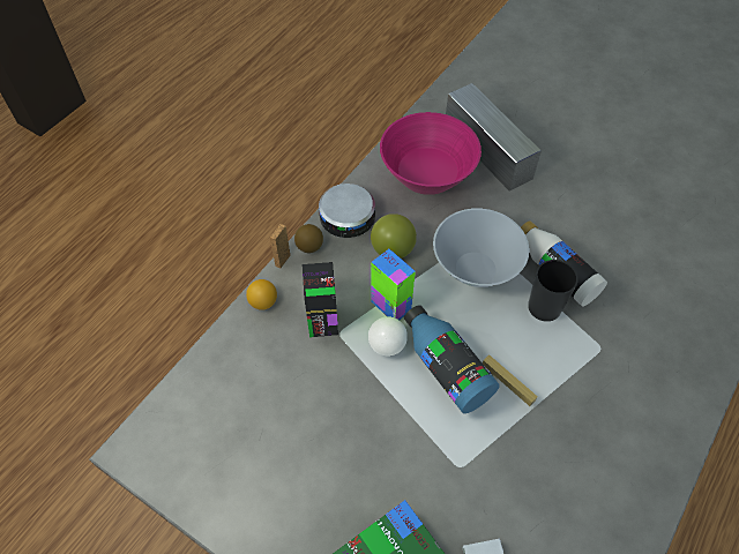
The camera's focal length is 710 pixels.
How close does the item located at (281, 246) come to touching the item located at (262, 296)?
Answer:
about 1.6 inches
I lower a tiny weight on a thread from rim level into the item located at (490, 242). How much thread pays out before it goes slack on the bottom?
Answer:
about 2.2 inches
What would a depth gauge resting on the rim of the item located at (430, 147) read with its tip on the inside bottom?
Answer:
about 2.0 inches
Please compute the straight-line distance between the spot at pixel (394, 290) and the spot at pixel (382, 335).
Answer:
about 2.4 inches
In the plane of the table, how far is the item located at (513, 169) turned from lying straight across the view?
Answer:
about 58 degrees
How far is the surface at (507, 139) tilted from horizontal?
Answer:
about 0 degrees
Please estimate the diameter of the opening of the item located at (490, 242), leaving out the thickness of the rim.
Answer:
about 5.1 inches
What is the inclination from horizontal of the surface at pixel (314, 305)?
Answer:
about 90 degrees
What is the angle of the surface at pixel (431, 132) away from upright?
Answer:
about 30 degrees
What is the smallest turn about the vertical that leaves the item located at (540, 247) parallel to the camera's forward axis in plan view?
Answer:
about 37 degrees
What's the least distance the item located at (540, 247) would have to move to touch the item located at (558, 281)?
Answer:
about 0.3 inches
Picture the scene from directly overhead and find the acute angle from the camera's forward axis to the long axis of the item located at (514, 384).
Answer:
about 44 degrees
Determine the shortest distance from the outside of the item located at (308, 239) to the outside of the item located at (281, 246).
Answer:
about 0.4 inches
